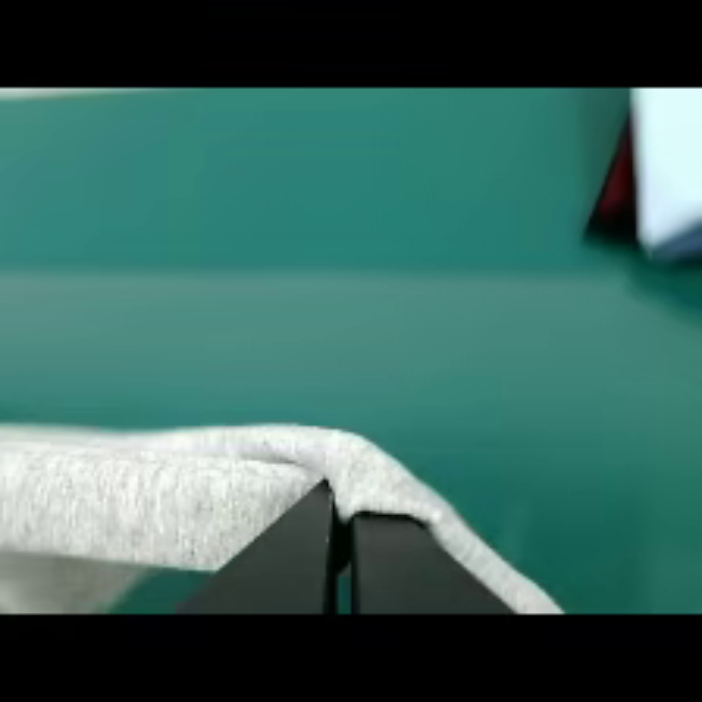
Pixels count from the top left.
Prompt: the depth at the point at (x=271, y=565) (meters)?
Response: About 0.120 meters

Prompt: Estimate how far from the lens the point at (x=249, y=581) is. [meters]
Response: About 0.114 meters

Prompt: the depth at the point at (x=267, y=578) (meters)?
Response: About 0.115 meters

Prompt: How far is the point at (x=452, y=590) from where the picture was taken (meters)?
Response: About 0.113 meters

